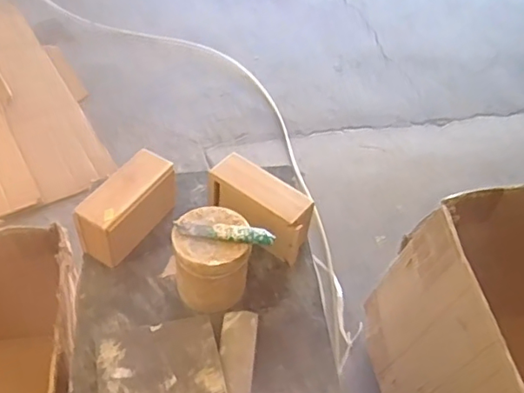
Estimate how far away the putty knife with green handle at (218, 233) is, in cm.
58.3
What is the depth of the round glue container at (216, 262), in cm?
61.4
